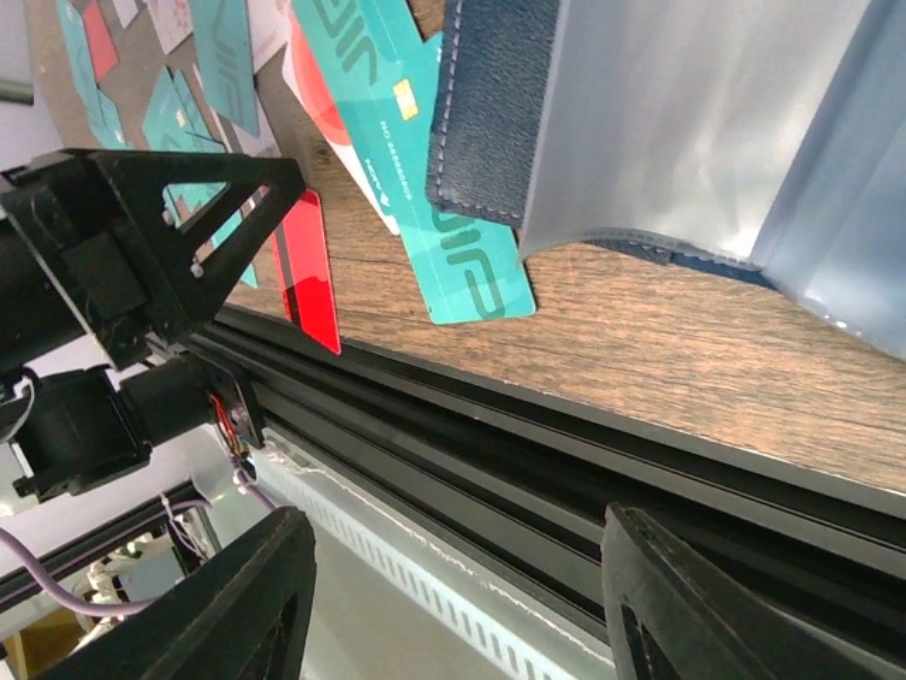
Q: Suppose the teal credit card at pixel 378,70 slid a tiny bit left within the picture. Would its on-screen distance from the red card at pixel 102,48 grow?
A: no
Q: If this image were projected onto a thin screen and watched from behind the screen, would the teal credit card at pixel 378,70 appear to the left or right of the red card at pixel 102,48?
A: left
